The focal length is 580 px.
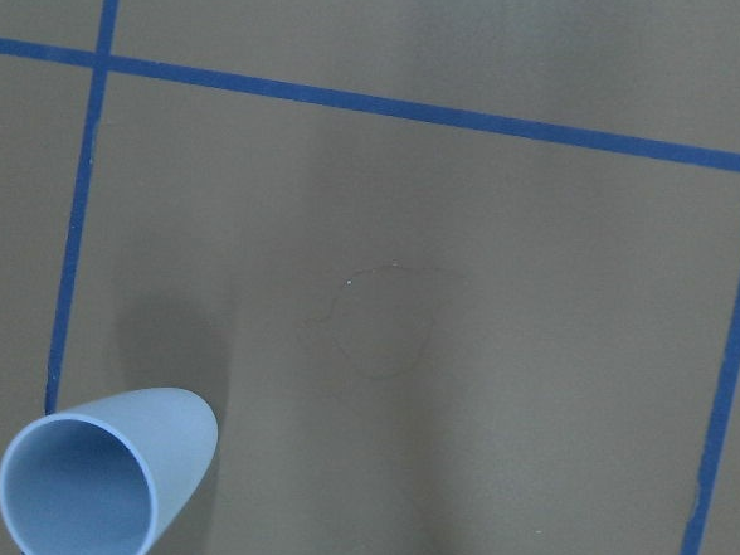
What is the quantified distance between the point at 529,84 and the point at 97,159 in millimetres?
269

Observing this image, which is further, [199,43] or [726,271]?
[199,43]

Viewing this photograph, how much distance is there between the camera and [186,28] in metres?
0.357

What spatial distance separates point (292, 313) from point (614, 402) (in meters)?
0.199

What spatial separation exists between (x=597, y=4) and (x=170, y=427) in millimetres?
330

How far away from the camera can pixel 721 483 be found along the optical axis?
0.335 metres

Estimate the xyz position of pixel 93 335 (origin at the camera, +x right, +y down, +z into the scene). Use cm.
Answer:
(-17.8, 3.7, 37.5)

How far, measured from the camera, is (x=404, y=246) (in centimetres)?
34.8

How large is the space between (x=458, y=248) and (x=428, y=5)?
14.3 centimetres

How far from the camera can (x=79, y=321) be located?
376 millimetres

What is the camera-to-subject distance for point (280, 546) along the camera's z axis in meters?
0.368

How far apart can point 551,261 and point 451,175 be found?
7.7cm

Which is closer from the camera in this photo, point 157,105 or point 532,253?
point 532,253

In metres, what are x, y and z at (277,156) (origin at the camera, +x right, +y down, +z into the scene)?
(-0.056, -0.074, 0.354)

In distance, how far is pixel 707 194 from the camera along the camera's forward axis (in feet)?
1.068

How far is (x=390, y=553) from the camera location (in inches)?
14.15

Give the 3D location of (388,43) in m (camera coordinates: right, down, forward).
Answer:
(0.011, -0.138, 0.342)

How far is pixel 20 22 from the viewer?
0.370m

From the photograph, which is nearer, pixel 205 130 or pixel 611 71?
pixel 611 71

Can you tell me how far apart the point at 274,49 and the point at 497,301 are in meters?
0.202

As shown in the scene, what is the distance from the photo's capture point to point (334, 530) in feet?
1.191
